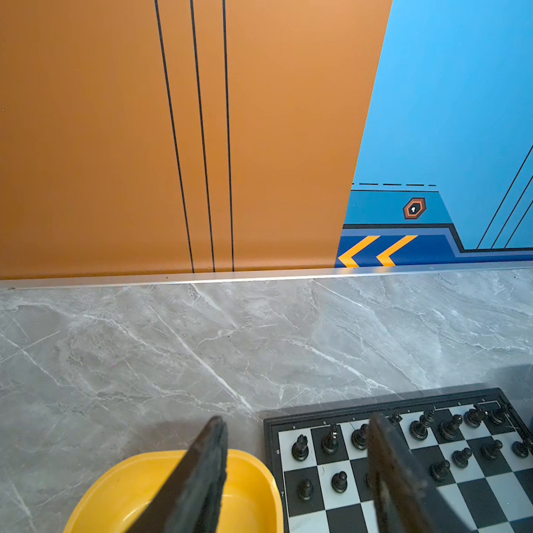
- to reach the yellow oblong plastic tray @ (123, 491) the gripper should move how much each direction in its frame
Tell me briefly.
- 15.3 cm left, 20.2 cm down and 9.2 cm forward.
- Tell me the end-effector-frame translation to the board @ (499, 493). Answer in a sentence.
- In gripper coordinates, the offset from the fingertips to the board @ (499, 493) is 21.2 cm right, 25.2 cm down and 11.2 cm forward.
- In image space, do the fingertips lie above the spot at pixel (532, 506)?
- Yes.
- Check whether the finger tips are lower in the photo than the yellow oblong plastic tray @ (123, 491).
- No.
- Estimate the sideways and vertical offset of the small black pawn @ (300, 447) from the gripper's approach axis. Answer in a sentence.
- It's 0.6 cm right and 21.4 cm down in the gripper's frame.
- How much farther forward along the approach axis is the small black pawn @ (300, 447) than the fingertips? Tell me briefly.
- About 13.6 cm along the axis.
